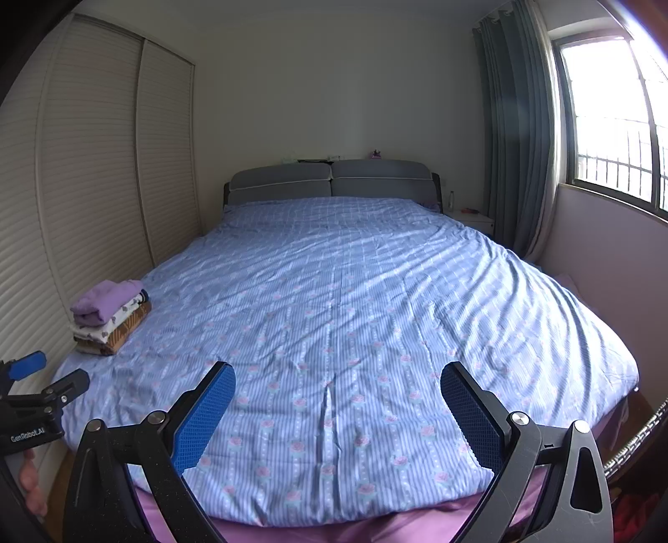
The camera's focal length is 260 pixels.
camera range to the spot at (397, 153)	7 ft.
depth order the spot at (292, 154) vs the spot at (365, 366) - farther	The spot at (292, 154).
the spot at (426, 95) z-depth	6 ft.
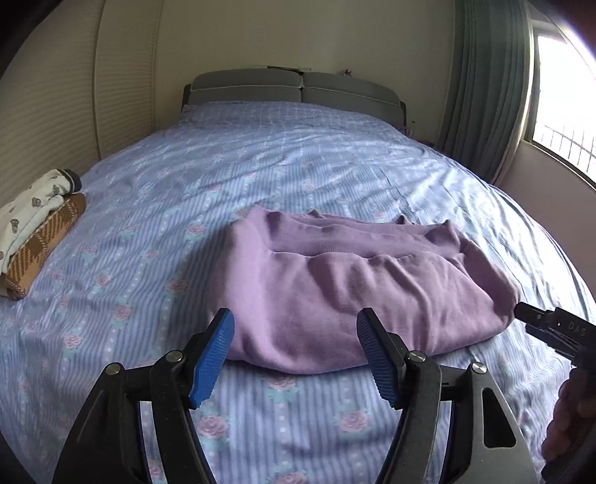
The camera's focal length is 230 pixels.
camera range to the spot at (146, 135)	5 ft.
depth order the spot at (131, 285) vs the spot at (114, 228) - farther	The spot at (114, 228).
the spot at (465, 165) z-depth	5 ft.
